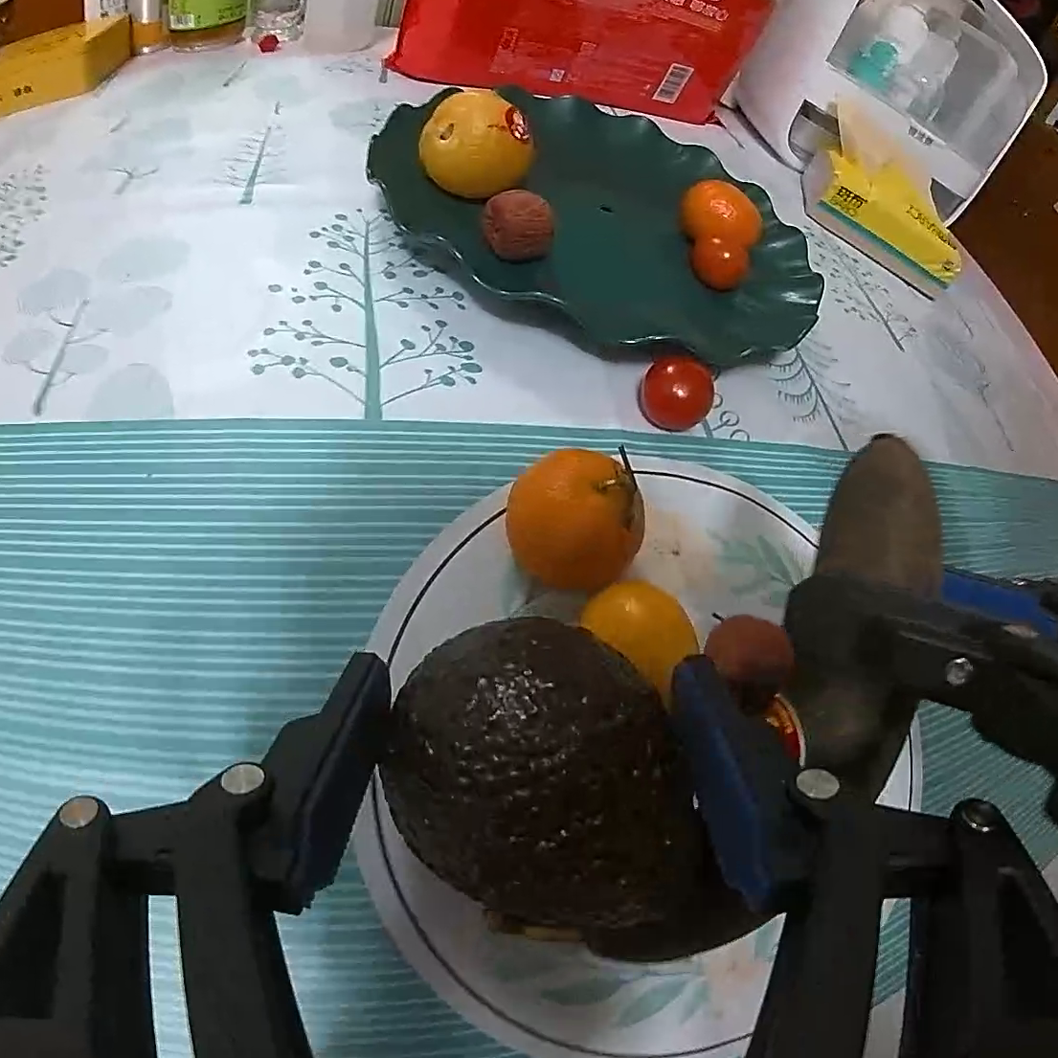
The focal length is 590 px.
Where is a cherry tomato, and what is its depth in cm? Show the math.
Pixel: (677, 389)
Endpoints: (676, 356), (676, 430)
Apparent size = 430 - 356 = 74 px
Real size ≈ 2.7 cm
Distance from the camera = focal length · real size / apparent size = 590 · 2.7 / 74 = 21.5 cm
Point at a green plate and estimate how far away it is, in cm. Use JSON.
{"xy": [613, 177], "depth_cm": 30.2}
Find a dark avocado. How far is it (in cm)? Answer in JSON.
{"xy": [533, 774], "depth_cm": 8.9}
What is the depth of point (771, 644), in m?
0.116
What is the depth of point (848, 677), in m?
0.102
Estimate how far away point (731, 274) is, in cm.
25.8
